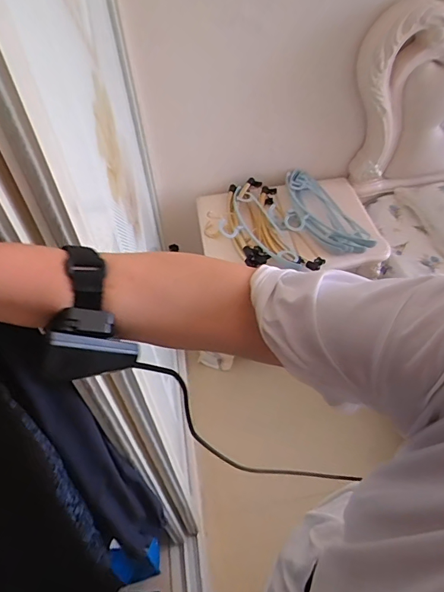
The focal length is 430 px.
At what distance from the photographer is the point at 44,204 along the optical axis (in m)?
0.351

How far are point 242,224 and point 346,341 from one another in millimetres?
1007

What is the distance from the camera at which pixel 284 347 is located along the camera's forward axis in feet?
1.084

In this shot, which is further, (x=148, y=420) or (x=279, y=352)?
(x=148, y=420)

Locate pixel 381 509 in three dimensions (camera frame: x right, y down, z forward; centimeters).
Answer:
(11.6, 15.5, 31.0)

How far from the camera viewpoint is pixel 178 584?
112.9cm

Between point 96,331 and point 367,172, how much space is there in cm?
136.9

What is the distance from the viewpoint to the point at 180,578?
1142 mm

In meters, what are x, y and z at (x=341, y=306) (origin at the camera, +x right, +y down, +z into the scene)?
(0.085, 0.007, 0.302)

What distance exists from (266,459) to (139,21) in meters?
1.406

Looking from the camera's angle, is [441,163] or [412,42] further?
[441,163]

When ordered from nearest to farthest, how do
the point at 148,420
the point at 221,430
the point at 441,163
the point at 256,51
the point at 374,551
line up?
the point at 374,551
the point at 148,420
the point at 256,51
the point at 221,430
the point at 441,163

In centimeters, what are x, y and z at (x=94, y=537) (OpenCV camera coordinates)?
(-19.7, 37.2, 65.9)

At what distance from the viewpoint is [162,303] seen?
0.322 meters

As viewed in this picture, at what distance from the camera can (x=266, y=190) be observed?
4.698 feet

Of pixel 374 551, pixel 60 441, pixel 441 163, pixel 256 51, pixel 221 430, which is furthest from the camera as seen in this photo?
pixel 441 163

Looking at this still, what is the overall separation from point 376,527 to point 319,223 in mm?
1086

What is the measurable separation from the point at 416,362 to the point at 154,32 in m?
1.396

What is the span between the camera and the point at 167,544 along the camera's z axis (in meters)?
1.161

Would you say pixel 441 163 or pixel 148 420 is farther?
pixel 441 163

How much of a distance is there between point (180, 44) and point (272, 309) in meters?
1.253

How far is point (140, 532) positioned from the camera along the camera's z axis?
786mm

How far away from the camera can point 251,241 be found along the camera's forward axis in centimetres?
128.8
